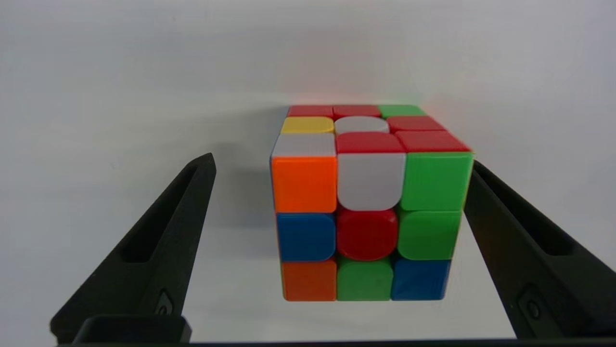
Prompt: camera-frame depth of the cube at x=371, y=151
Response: Approx. 8.5 centimeters

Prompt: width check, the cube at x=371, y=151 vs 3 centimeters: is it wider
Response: No

